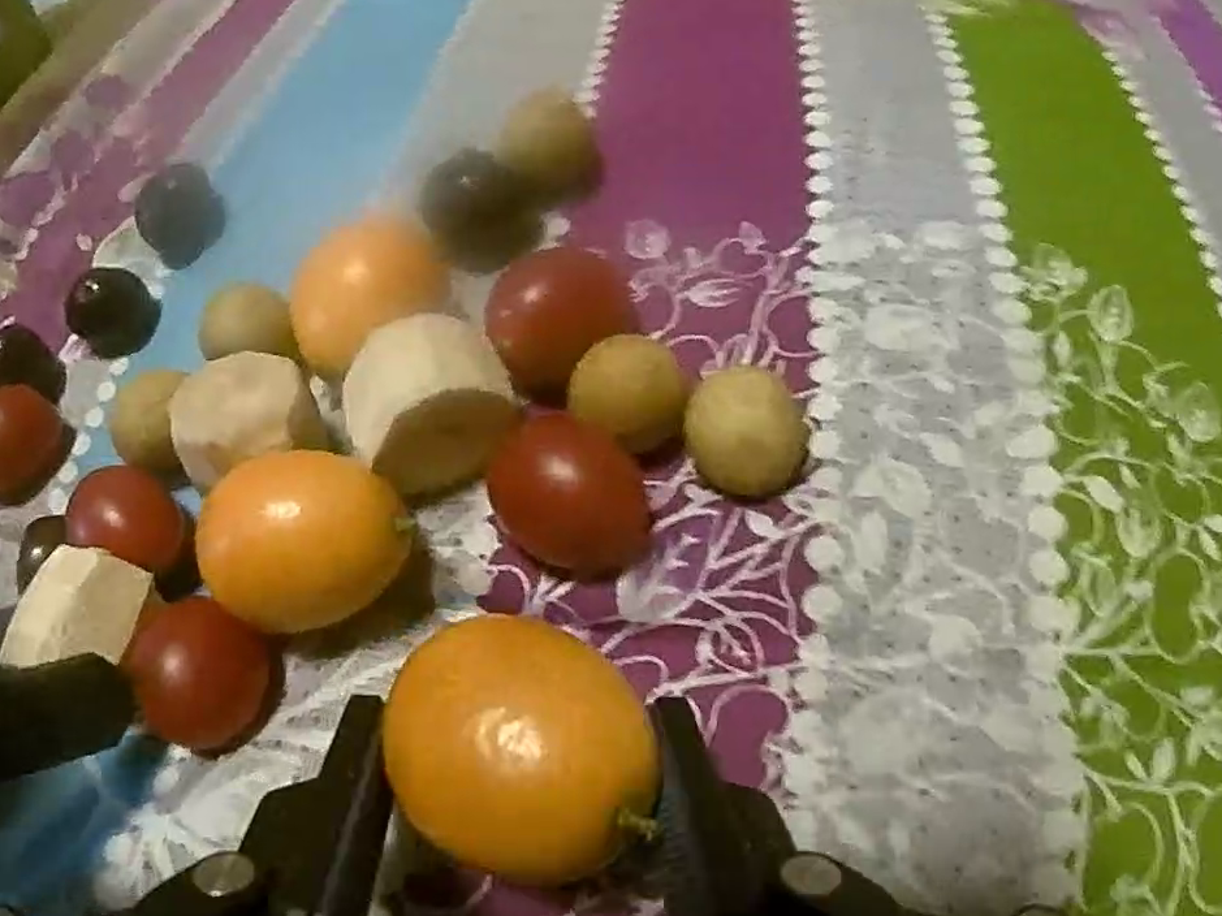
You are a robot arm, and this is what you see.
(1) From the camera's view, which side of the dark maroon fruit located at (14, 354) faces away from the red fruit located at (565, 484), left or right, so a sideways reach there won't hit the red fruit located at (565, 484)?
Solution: left
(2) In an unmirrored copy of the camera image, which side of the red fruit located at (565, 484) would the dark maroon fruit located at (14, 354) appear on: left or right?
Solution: left
